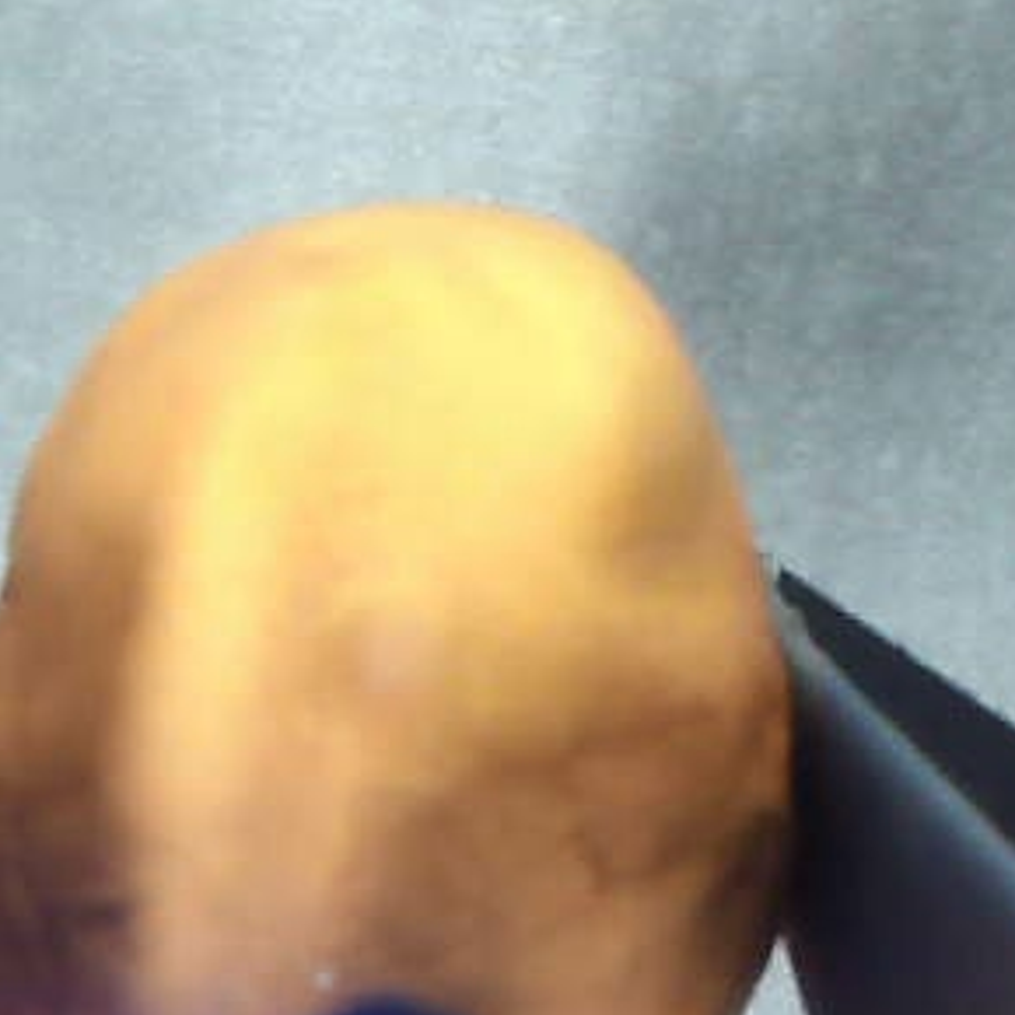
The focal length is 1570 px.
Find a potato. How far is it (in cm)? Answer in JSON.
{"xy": [372, 652], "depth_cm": 8.9}
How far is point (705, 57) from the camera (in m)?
0.281
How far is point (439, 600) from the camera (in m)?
0.091
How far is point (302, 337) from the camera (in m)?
0.102
